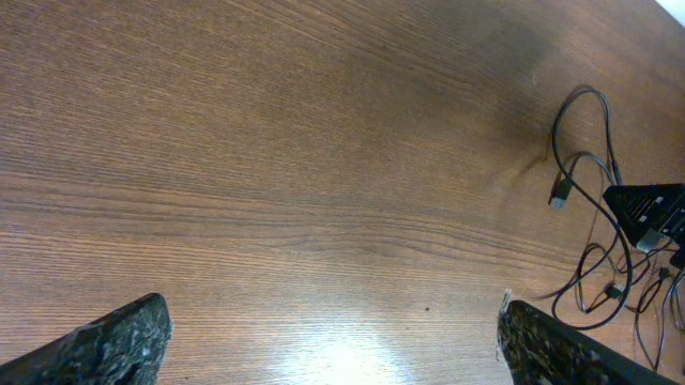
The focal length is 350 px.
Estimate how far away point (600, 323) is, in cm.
51.9
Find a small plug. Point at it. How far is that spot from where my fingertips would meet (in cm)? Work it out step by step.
Where the fingertips would meet: at (340, 316), depth ~ 9.5 cm
Small plug: at (562, 191), depth ~ 44.3 cm
Ahead = object depth - fingertip depth = 44.3 - 9.5 = 34.8 cm
Right of the fingertips ~ 28.2 cm
Down from the fingertips ~ -3.6 cm
Total distance = sqrt(ahead**2 + right**2 + down**2) = sqrt(34.8**2 + 28.2**2 + (-3.6)**2) = 44.9 cm
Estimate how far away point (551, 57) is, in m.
0.420
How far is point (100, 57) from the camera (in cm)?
21.4
